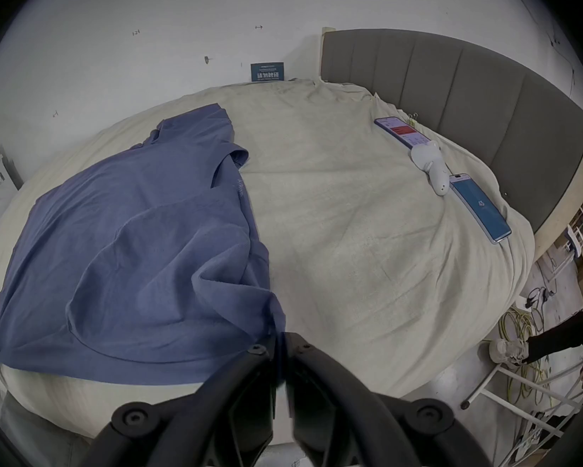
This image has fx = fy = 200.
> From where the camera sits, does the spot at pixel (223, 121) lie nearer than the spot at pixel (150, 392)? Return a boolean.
false
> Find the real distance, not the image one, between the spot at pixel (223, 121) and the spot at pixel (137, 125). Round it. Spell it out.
forty-three centimetres
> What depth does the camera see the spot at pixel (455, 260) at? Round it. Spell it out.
nineteen centimetres
